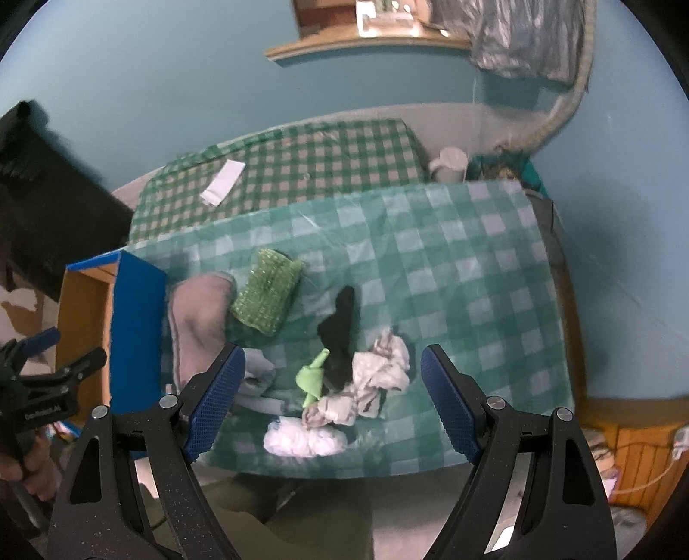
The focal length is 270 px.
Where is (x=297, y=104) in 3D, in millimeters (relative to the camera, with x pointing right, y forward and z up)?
(-122, 758, 590)

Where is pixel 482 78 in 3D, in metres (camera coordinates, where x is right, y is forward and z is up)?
(0.513, 0.610, 0.689)

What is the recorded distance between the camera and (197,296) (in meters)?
0.337

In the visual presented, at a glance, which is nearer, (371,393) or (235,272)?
(371,393)

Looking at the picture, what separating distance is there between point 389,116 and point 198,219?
778 mm

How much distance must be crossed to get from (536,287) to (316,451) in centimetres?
35.5

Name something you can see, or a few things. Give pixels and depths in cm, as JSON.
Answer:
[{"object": "black sock", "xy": [340, 319], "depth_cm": 30.1}]

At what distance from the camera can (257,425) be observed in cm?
29.6

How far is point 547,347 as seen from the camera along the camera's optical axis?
10.50 inches

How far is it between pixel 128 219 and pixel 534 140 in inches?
77.90

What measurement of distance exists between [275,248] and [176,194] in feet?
2.718

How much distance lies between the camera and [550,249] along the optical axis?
755 millimetres

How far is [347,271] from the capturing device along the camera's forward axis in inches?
13.51

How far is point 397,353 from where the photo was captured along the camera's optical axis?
0.280 meters

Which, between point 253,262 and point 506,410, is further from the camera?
point 253,262

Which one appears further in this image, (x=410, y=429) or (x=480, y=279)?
(x=480, y=279)

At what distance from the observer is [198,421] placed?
0.220 ft

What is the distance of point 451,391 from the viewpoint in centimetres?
8.2
